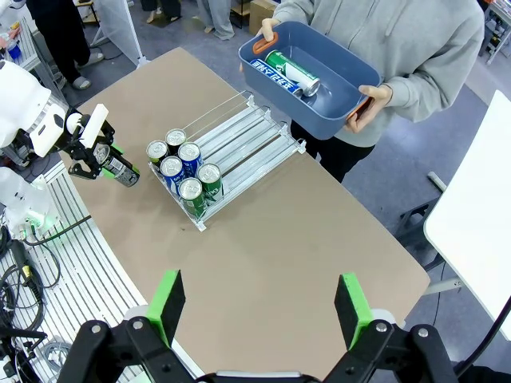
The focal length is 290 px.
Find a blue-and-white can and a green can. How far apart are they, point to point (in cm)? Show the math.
Blue-and-white can: at (171, 167), depth ≈ 62.3 cm
Green can: at (208, 173), depth ≈ 62.3 cm
Gap across the image ≈ 8.7 cm
Depth gap = 62.3 − 62.3 = 0.0 cm
Distance = √(gap across the image² + depth gap²) = √(8.7² + 0.0²) = 8.7 cm
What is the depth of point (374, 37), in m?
0.543
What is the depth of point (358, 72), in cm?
58.5
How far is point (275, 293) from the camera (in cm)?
66.4
